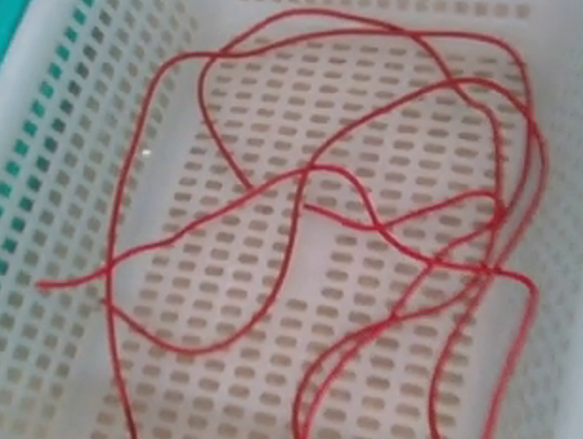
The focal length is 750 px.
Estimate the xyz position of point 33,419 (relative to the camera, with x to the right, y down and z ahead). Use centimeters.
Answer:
(-12.2, 9.4, 34.4)

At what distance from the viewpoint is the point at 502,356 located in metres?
0.33

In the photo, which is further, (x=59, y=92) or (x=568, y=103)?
(x=59, y=92)

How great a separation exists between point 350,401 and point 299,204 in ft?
0.34

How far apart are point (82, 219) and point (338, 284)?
0.427 ft

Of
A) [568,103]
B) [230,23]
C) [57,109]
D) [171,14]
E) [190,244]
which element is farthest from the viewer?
[230,23]

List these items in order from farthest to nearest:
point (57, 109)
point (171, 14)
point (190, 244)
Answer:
point (171, 14)
point (190, 244)
point (57, 109)

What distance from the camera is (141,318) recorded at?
1.249 ft

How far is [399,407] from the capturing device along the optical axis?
0.33 metres

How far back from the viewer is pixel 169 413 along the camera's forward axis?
35.6 centimetres

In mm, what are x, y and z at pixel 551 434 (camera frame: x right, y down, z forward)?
(82, 68, 234)

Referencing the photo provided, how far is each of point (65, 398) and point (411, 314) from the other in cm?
17.2

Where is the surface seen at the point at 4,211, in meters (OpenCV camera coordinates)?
(-0.127, -0.003, 0.330)

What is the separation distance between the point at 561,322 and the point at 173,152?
0.23m

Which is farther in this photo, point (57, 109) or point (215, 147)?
point (215, 147)

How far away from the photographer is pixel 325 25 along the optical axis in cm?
43.2

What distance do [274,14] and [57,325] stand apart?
212 millimetres

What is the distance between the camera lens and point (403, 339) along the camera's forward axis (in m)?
0.35

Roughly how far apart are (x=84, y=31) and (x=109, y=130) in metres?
0.05

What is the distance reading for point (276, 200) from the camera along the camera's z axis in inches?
15.43

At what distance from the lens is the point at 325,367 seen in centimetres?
34.8

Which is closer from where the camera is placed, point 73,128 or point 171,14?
point 73,128

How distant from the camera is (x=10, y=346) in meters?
0.33
